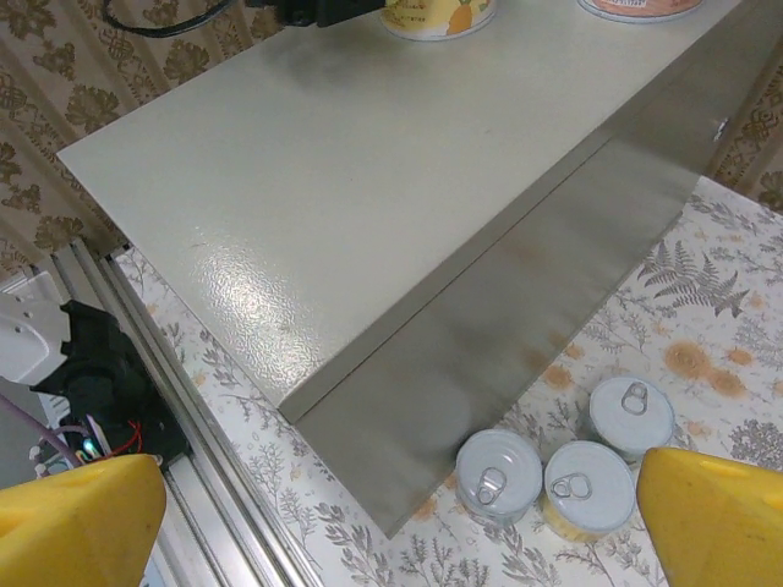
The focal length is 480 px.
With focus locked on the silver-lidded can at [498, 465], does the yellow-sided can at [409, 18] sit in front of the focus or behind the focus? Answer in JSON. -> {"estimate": "in front of the focus"}
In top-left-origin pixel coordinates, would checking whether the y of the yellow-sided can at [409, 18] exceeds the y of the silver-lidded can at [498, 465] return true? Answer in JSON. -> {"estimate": "no"}
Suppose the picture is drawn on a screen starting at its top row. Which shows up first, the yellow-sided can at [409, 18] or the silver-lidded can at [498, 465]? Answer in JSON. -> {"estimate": "the yellow-sided can"}
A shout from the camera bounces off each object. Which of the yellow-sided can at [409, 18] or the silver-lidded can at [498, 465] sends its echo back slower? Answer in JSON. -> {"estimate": "the silver-lidded can"}
